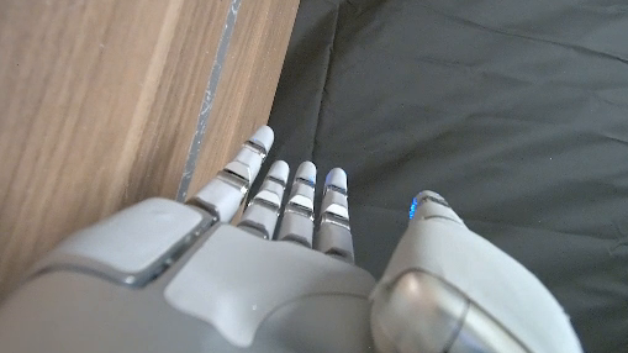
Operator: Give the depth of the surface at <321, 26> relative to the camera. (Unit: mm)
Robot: 533 mm
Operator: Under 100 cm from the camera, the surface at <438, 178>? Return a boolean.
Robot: true
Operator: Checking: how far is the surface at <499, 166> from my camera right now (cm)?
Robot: 54.7 cm
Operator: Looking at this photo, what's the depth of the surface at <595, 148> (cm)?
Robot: 55.5 cm
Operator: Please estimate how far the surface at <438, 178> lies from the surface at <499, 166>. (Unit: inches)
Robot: 5.1 in
